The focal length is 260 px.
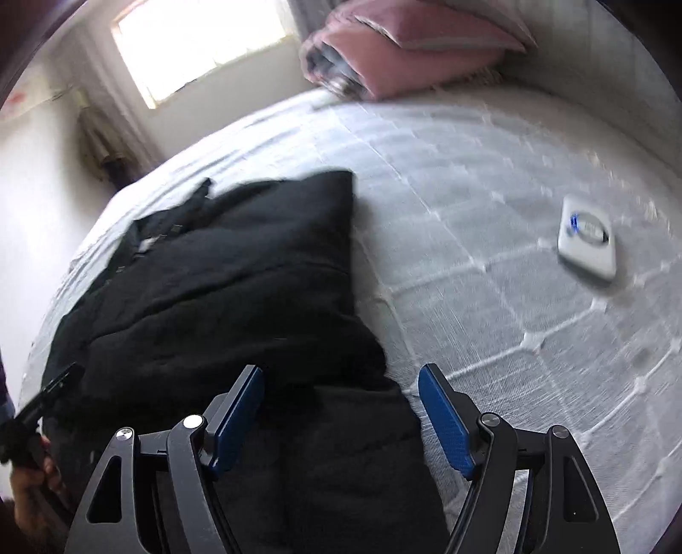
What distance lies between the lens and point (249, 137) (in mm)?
625

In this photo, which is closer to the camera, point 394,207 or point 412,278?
point 412,278

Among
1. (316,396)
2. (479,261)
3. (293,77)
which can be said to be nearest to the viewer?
(316,396)

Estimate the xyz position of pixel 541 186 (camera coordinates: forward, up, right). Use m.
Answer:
(0.205, 0.123, 0.219)

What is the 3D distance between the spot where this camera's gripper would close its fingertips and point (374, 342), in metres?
0.026

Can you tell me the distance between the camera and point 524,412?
0.110 m

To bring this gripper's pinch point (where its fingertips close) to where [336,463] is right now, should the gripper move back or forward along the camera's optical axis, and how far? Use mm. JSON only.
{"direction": "back", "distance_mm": 22}

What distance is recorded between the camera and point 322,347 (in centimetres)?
13.7

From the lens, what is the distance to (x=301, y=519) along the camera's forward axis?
9.1cm

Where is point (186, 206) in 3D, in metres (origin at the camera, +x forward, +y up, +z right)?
(0.316, 0.133, -0.222)

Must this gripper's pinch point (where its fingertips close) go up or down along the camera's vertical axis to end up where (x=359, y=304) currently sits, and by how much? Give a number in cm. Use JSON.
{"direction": "up", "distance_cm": 3.3}

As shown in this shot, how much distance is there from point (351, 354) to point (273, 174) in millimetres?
345

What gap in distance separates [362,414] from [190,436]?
0.083 m

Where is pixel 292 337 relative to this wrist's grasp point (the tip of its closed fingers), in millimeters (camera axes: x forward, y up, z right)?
(9, 16, -27)

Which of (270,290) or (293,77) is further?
(293,77)

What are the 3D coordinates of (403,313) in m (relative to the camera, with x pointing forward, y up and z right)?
(0.170, -0.010, 0.042)

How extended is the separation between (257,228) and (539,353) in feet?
0.751

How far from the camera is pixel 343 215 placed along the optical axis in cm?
21.2

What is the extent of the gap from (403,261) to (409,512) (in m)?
0.168

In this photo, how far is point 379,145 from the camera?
0.334m

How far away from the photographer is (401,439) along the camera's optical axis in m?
0.112

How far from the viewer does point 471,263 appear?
0.582 feet

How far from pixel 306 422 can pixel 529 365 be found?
132 mm

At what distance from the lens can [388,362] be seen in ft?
0.504

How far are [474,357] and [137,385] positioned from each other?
0.709 ft

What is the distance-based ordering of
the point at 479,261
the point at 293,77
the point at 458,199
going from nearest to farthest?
the point at 479,261
the point at 458,199
the point at 293,77
